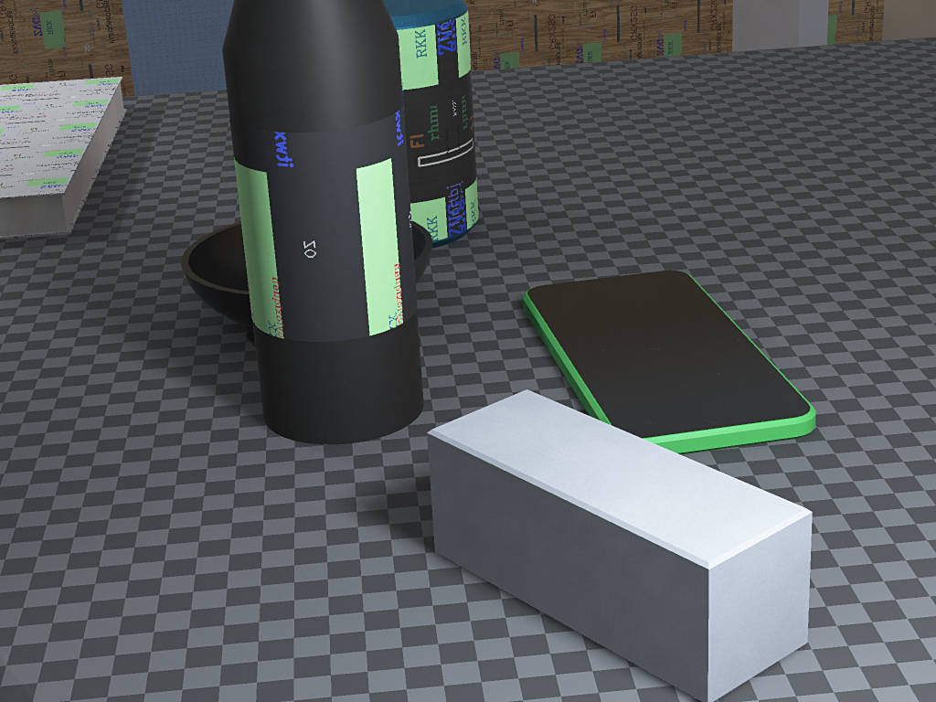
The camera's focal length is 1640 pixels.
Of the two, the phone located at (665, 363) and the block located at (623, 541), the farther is the phone.
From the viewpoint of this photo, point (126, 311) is 71.5 centimetres away.
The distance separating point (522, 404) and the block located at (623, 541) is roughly 8.1 centimetres.
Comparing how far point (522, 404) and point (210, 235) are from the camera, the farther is point (210, 235).
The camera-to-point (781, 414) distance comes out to 57.0 centimetres.
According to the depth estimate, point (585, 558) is 45.2 centimetres from the camera.
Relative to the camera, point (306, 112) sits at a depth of 53.6 centimetres.
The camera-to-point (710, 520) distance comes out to 43.4 centimetres.
